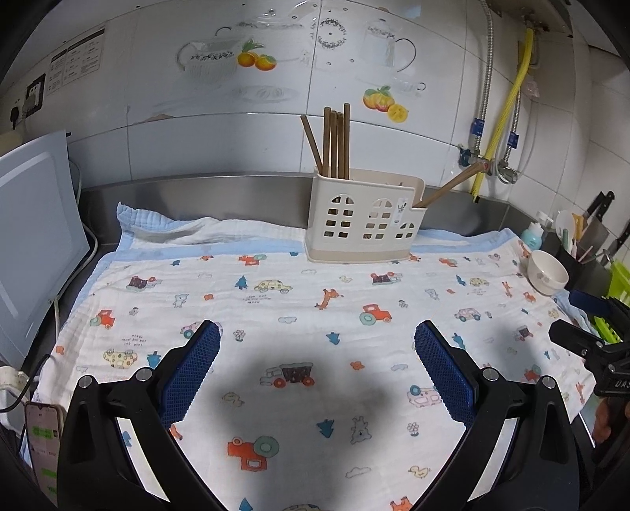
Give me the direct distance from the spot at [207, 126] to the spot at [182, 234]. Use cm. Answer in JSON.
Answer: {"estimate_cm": 19.3}
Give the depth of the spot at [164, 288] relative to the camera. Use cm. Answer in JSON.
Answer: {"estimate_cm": 29.1}
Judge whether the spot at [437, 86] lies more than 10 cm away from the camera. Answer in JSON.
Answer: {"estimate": true}
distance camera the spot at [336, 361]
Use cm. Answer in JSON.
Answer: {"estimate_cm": 24.3}
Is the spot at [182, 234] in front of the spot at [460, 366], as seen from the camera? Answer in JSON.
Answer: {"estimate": false}
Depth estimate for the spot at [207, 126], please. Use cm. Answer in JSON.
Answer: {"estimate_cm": 33.9}
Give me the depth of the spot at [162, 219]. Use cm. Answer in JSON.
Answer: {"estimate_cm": 35.4}
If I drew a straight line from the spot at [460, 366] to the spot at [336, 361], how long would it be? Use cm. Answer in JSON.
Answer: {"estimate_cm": 19.1}
